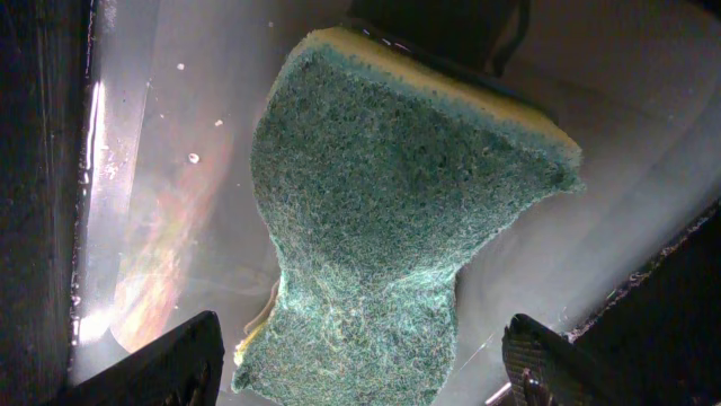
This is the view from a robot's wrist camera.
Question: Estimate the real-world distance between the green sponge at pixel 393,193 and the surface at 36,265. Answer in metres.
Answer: 0.153 metres

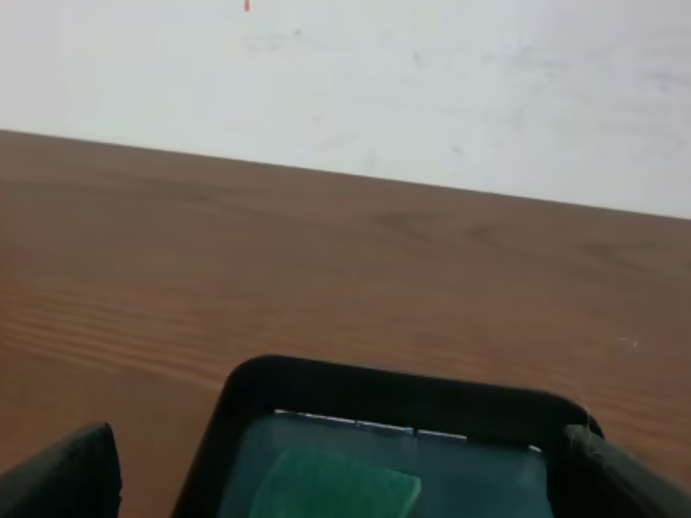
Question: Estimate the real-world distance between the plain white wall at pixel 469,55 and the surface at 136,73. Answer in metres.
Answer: 0.338 metres

